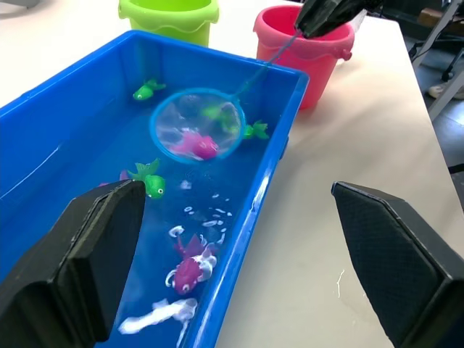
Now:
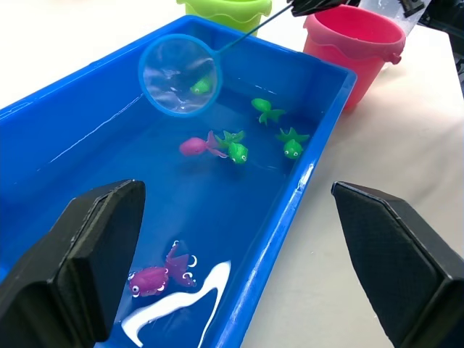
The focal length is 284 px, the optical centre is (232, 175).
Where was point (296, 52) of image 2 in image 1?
[246, 58]
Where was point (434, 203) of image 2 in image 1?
[401, 193]
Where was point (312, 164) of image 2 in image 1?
[269, 176]
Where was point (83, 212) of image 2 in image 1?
on the gripper
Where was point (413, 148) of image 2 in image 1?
[375, 141]
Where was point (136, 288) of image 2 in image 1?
hidden
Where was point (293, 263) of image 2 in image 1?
[266, 279]
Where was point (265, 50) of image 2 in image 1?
[215, 59]
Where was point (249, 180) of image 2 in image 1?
[211, 197]
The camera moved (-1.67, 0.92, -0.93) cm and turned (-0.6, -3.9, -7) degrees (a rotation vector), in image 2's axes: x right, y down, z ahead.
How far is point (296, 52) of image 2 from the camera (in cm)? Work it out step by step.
Match in image 1: (246, 58)
Lens distortion: small
Corrected for the turn = (246, 58) rotated by (0.6, 3.9, 7) degrees = (280, 57)
Disparity in x = 280 - 296 = -16 px
Pixels from centre = 280 - 232 = 48 px
Depth = (focal length × move right - pixels from centre × move ahead) / disparity = (284 × (-1.67) - 48 × (-0.93)) / (-16) = (-474.28 - (-44.64)) / (-16) = -429.64 / (-16) = 26.9 cm
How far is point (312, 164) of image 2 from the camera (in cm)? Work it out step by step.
Match in image 1: (269, 176)
Lens distortion: small
Corrected for the turn = (269, 176) rotated by (0.6, 3.9, 7) degrees = (289, 179)
Disparity in x = 289 - 312 = -23 px
Pixels from centre = 289 - 232 = 57 px
Depth = (focal length × move right - pixels from centre × move ahead) / disparity = (284 × (-1.67) - 57 × (-0.93)) / (-23) = (-474.28 - (-53.01)) / (-23) = -421.27 / (-23) = 18.3 cm
